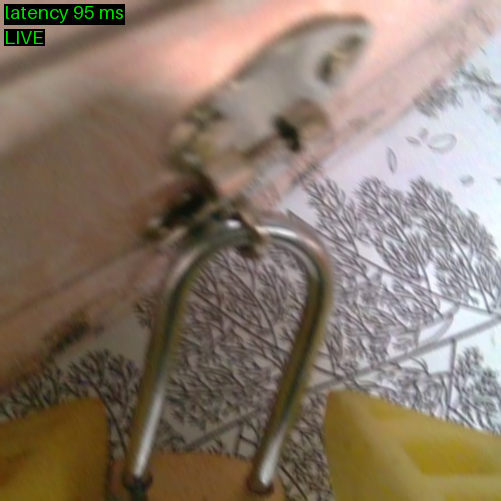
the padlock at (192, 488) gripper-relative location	left by 0.4cm, down by 0.2cm and back by 1.5cm
